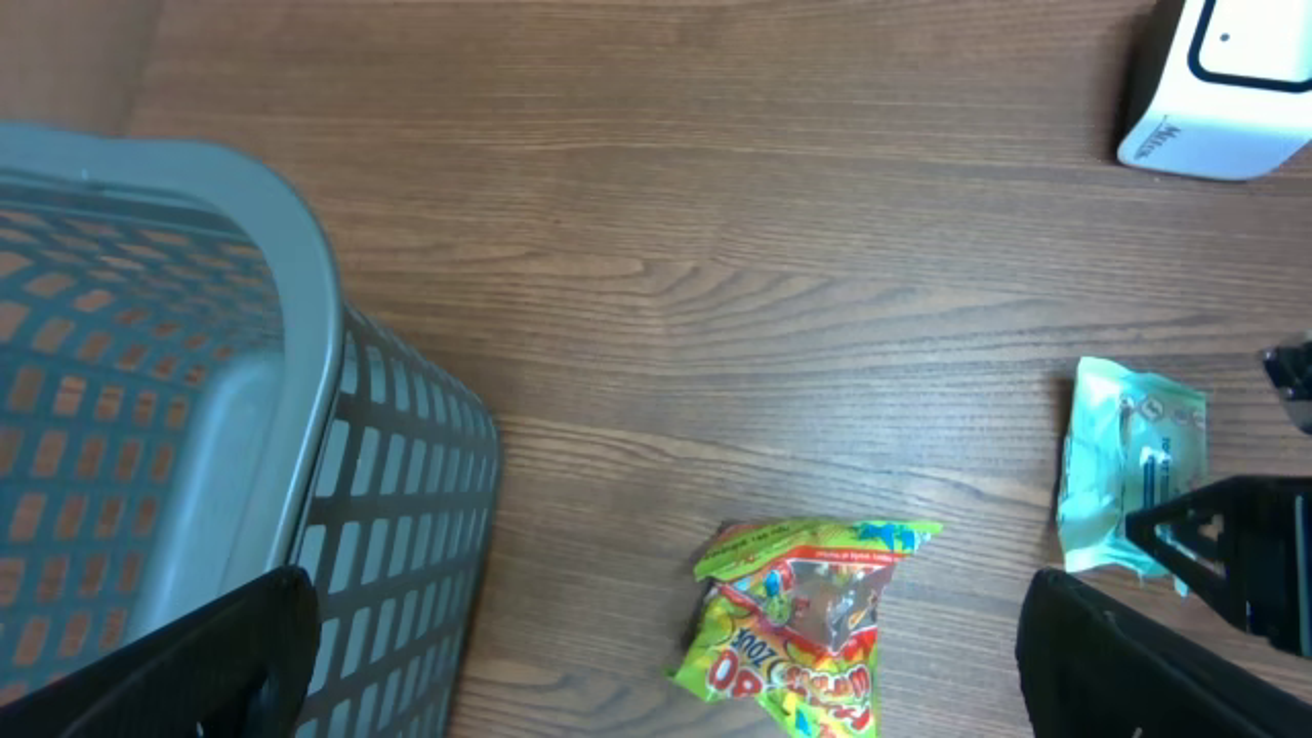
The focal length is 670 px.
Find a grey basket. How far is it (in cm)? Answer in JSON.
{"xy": [238, 437], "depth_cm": 49.0}
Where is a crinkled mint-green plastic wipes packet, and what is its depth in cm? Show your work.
Location: (1136, 439)
Edge pixels: (1123, 565), (1145, 373)
Size in pixels = √((1145 - 1123)² + (565 - 373)²) = 193 px
True size ≈ 11.6 cm
Distance = focal length · true size / size in pixels = 670 · 11.6 / 193 = 40.3 cm
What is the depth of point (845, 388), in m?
0.443
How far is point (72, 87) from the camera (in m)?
0.567
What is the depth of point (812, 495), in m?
0.434
